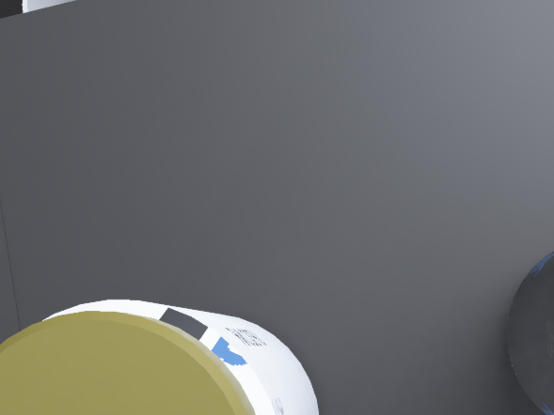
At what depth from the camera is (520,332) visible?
0.975 feet

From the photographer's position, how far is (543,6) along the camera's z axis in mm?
349

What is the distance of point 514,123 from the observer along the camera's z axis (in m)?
0.345

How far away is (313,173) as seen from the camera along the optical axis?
350 millimetres

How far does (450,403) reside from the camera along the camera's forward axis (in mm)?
335

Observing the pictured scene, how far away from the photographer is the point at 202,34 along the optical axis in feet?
1.185

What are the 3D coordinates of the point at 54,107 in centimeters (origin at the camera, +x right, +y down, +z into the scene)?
(-8.2, -3.7, 36.4)

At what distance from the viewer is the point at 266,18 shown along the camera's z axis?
35.9cm

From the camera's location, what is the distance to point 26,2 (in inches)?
22.70

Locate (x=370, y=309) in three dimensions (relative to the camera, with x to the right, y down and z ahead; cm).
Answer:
(3.2, 3.5, 34.2)

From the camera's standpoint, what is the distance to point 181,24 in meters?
0.363

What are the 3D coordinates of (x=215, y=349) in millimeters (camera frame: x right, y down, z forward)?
(-14, 32, 219)
